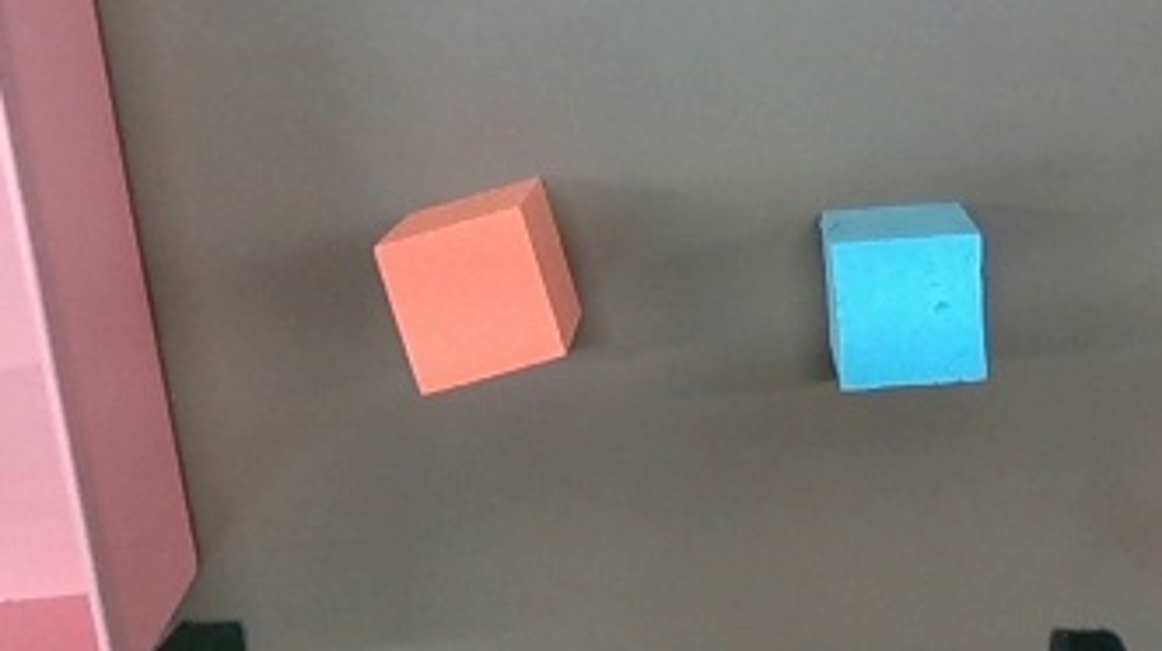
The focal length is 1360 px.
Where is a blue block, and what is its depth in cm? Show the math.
Pixel: (904, 264)
Edge pixels: (900, 209), (913, 384)
Size in pixels = √((913 - 900)² + (384 - 209)²) = 175 px
Physical size ≈ 7.0 cm
Distance = focal length × physical size / size in pixels = 1360 × 7.0 / 175 = 54.4 cm
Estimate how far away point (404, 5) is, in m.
0.562
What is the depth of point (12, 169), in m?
0.468
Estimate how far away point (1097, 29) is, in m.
0.566
